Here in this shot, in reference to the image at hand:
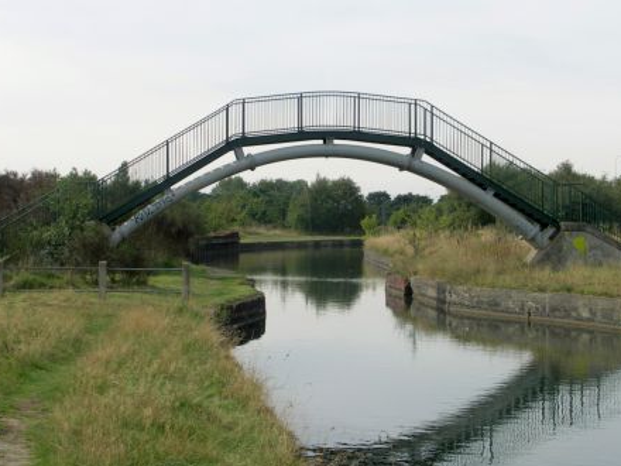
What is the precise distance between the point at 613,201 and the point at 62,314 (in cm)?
4257

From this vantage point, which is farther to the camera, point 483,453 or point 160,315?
point 160,315

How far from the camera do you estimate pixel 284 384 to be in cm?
2012

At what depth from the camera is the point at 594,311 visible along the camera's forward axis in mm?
29807

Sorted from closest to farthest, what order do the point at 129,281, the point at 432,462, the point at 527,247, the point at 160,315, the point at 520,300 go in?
the point at 432,462, the point at 160,315, the point at 129,281, the point at 520,300, the point at 527,247

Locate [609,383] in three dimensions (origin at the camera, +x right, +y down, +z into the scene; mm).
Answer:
(6449, 3246, 21619)

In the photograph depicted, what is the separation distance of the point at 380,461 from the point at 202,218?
57156mm

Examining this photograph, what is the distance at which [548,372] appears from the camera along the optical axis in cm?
2330

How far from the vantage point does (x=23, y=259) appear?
28.0 meters

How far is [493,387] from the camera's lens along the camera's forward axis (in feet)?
70.2

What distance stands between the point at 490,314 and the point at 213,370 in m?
19.8

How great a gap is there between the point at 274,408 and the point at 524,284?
64.5 feet

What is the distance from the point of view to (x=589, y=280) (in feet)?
104

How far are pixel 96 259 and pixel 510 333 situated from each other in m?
12.6

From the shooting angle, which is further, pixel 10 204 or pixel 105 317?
pixel 10 204

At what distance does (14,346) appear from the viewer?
1470cm

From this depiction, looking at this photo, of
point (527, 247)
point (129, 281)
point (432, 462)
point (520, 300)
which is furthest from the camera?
point (527, 247)

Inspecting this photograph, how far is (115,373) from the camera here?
44.3ft

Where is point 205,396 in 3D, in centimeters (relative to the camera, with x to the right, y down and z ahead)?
(-139, 216, 1303)

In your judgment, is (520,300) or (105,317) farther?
(520,300)

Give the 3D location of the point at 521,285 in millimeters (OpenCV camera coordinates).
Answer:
(7019, 1757, 33080)

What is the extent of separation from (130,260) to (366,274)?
3043 cm

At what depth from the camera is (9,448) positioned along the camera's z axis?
9.67 metres
